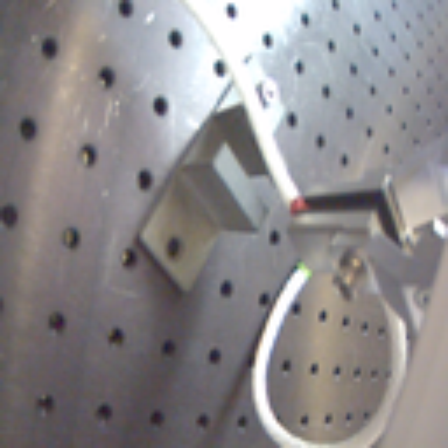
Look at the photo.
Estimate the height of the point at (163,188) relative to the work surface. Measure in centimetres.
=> 0.0cm
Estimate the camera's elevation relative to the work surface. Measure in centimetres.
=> 13.7cm
